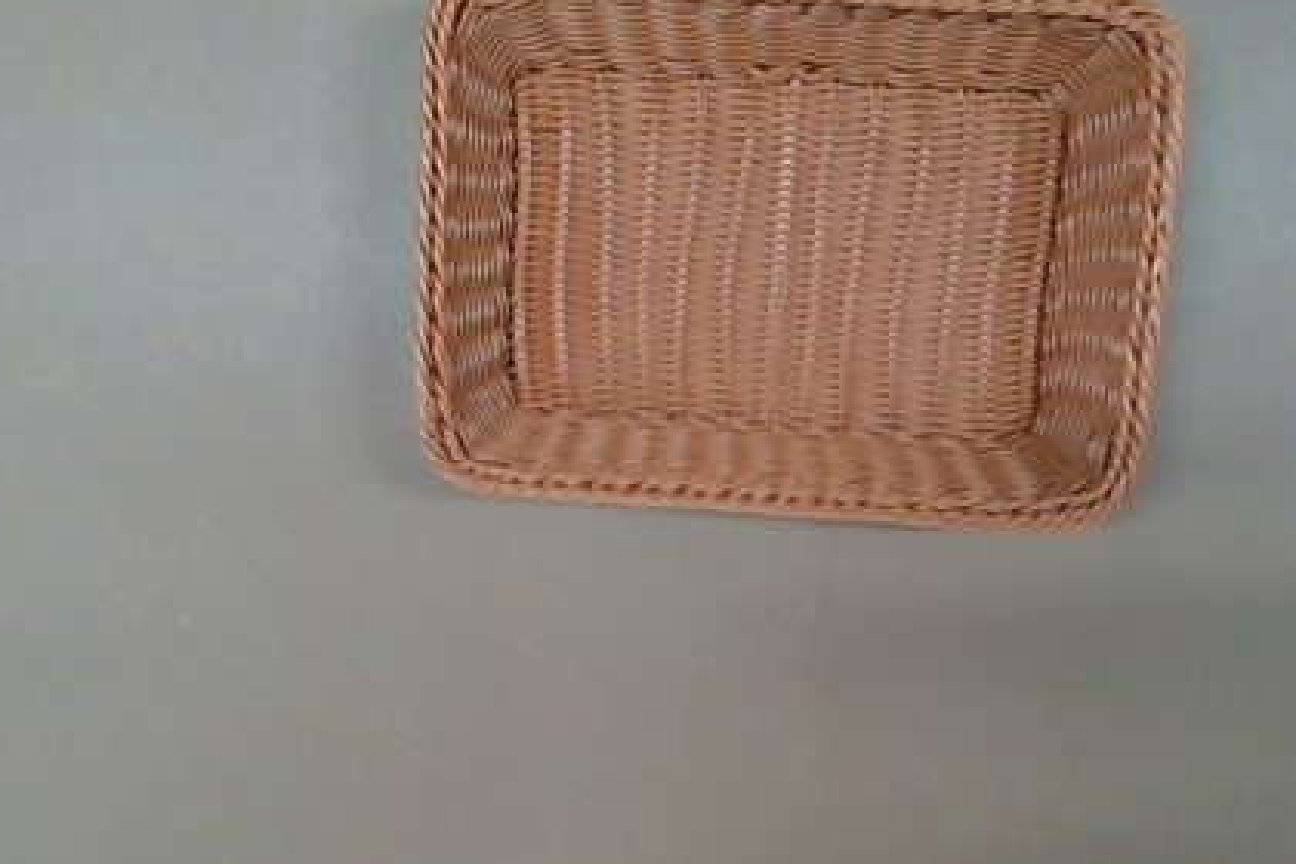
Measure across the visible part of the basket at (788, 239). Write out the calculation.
Actual size: about 34.1 cm
Edge pixels: (422, 218), (1164, 265)
Size in pixels = sqrt((1164 - 422)^2 + (265 - 218)^2) = 743 px
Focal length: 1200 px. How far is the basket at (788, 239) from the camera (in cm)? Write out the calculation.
Distance from the camera = focal length * actual size / size in pixels = 1200 * 34.1 / 743 = 55.1 cm
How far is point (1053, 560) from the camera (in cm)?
63.5
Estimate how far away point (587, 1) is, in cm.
54.8
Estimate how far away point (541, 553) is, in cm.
64.5
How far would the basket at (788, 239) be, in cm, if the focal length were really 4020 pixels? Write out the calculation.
Distance from the camera = focal length * actual size / size in pixels = 4020 * 34.1 / 743 = 184.5 cm
